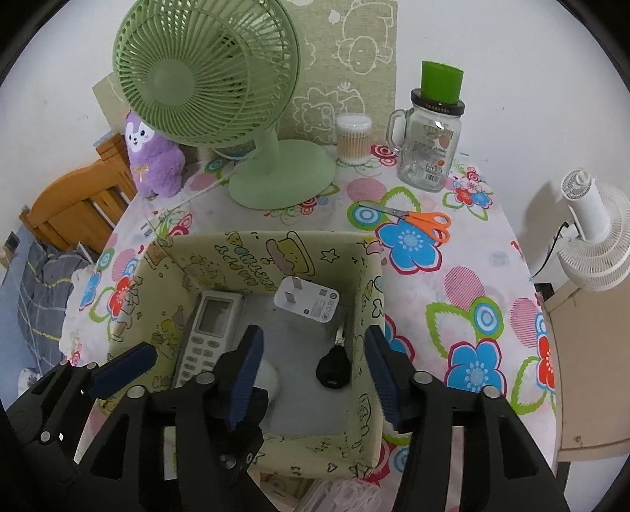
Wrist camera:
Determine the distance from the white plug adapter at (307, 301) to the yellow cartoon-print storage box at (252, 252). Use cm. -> 5.9 cm
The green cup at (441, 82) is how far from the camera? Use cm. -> 18.7 cm
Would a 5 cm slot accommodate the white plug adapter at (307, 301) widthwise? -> yes
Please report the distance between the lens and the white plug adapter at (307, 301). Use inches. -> 7.1 in
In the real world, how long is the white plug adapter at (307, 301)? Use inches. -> 1.8 in
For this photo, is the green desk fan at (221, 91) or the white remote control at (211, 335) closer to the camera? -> the green desk fan
